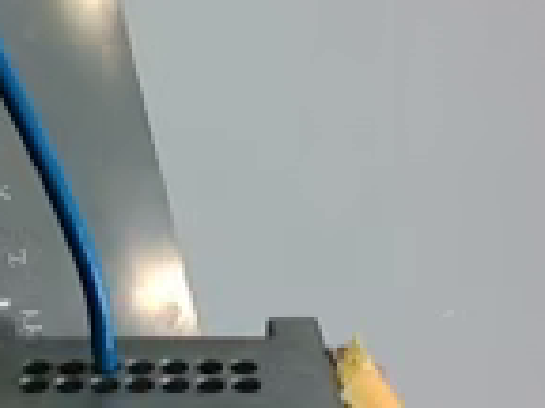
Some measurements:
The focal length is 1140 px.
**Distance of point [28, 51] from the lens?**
That's 334mm.

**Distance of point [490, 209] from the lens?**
That's 413mm.

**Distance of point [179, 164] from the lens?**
That's 368mm.

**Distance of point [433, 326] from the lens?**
That's 402mm.

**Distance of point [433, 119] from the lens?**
That's 406mm.

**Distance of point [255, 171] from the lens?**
That's 379mm.

